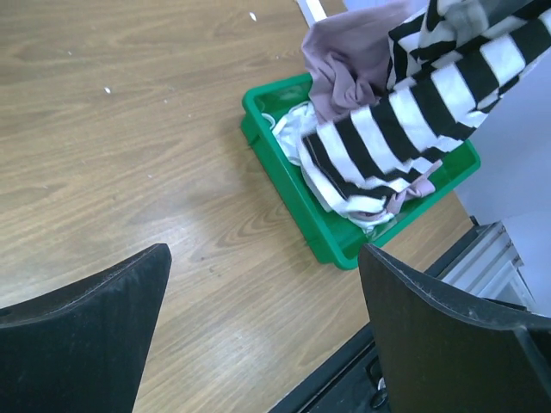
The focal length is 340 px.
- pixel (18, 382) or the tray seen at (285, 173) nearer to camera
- pixel (18, 382)
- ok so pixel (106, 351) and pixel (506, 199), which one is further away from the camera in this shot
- pixel (506, 199)
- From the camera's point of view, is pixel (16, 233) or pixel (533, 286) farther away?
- Pixel (533, 286) is the more distant one.
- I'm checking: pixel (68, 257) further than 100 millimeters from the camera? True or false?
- True
